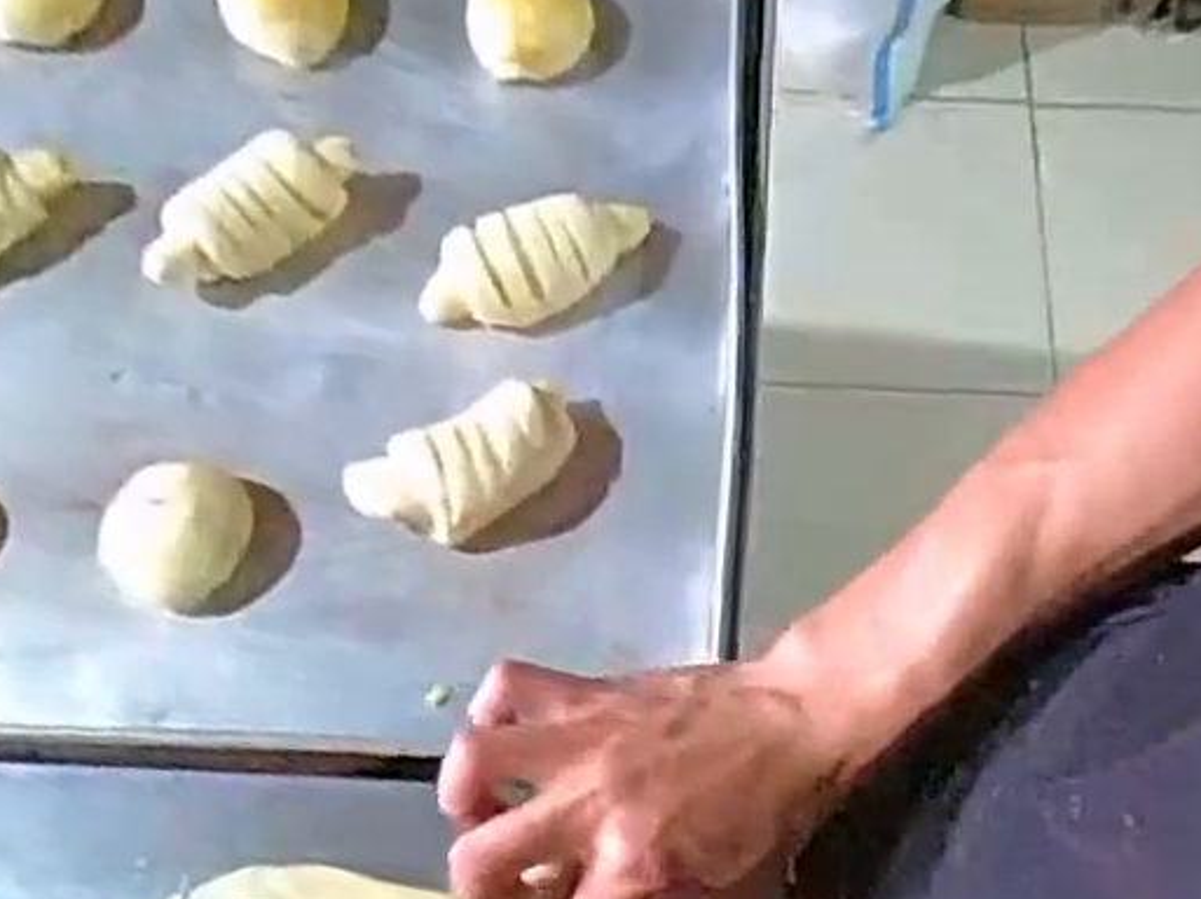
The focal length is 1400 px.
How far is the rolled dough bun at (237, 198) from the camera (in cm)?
59.8
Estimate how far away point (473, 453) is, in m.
0.531
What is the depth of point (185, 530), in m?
0.524
